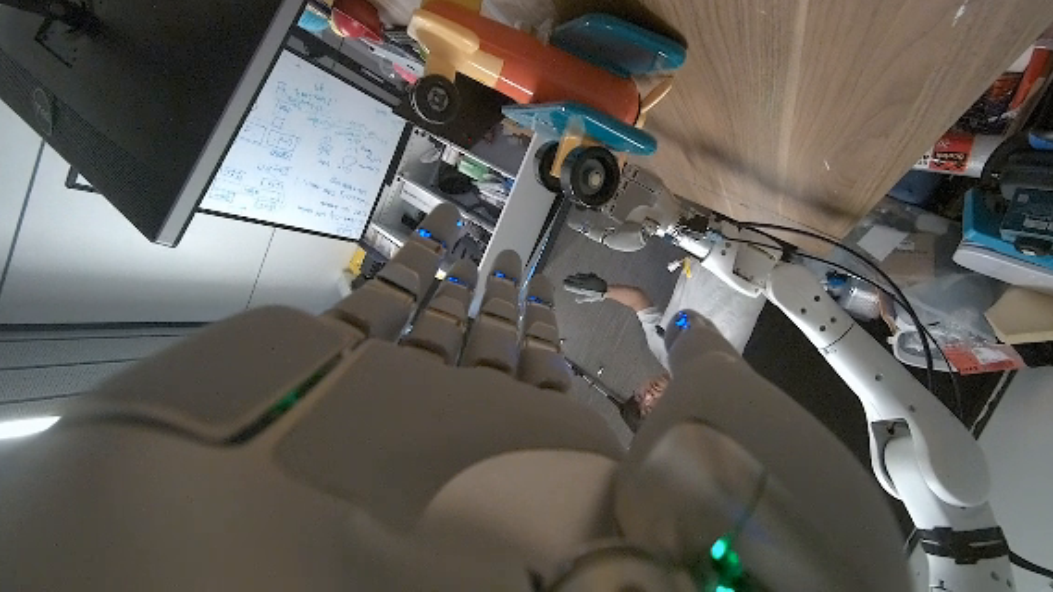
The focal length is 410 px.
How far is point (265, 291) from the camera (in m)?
2.360
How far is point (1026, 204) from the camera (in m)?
0.923
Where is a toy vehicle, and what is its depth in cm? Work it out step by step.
Location: (565, 80)
Edge pixels: (411, 20), (643, 130)
Apparent span = √((643 − 411)² + (130 − 20)²) = 257 px
Physical span ≈ 25.0 cm
Depth = focal length × physical span ÷ apparent span = 410 × 25.0 ÷ 257 = 39.9 cm
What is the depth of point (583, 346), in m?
2.363
